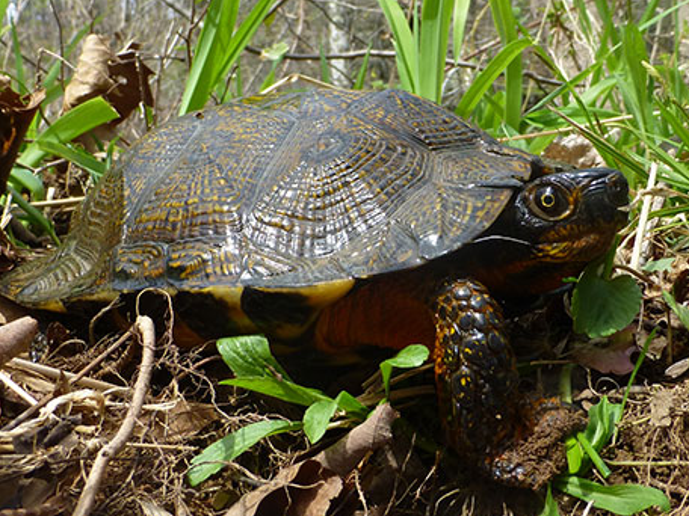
(1) what depth is the small green seedling at x=284, y=390 at
Solution: Depth: 25.0 centimeters.
